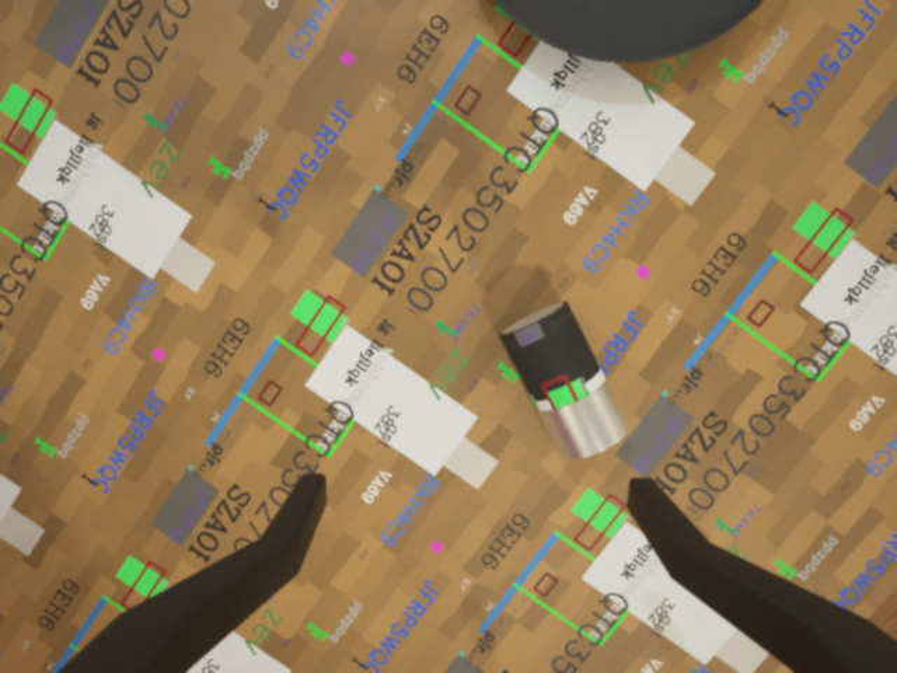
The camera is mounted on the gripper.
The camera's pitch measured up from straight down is 7°.
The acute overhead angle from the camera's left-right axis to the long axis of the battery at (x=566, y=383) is 62°.
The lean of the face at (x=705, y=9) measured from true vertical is 67°.
